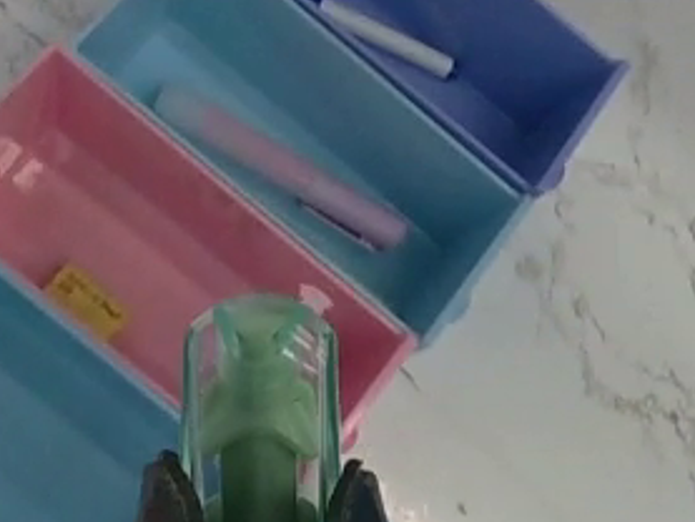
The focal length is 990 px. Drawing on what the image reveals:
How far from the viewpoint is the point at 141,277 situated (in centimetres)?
40.5

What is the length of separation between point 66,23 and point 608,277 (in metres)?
0.272

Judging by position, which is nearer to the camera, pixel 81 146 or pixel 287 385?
pixel 287 385

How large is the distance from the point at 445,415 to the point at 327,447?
310mm

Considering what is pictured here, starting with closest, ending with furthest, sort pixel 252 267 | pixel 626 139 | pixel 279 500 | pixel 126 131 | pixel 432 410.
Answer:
pixel 279 500 < pixel 126 131 < pixel 252 267 < pixel 432 410 < pixel 626 139

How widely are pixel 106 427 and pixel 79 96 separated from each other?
0.128m

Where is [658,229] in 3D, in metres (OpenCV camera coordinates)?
(0.150, -0.014, 0.491)

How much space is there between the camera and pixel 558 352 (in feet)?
1.503

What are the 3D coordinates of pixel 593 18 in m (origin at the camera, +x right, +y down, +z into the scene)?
(0.121, -0.118, 0.510)

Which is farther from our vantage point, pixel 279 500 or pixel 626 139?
pixel 626 139

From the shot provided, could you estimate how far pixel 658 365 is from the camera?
1.549 ft

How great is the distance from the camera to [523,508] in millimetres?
434

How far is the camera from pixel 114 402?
1.270 feet

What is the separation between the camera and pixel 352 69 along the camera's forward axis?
1.269ft

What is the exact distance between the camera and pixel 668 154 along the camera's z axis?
1.652 ft

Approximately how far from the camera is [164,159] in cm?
36.5

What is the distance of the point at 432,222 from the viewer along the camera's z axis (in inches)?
17.22

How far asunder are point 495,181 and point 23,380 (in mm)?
200

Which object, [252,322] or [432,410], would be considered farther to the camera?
[432,410]

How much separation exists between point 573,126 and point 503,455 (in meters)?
0.144

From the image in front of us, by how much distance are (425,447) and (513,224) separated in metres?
0.109

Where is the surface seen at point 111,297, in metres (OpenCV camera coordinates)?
(-0.096, 0.015, 0.395)

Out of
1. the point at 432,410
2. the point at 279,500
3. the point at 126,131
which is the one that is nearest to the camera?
the point at 279,500
